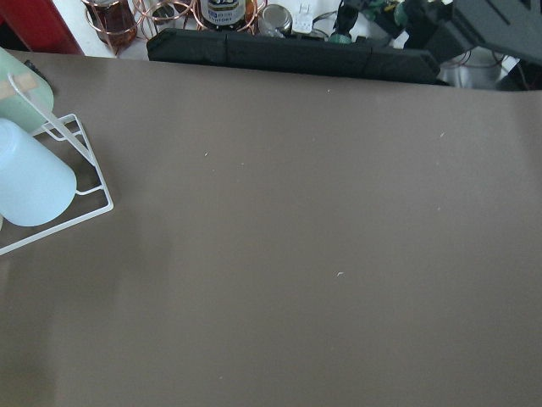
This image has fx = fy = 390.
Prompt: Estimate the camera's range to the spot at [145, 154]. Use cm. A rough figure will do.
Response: 49

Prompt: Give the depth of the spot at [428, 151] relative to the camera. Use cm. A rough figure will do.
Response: 52

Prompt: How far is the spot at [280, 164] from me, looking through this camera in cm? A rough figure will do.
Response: 50

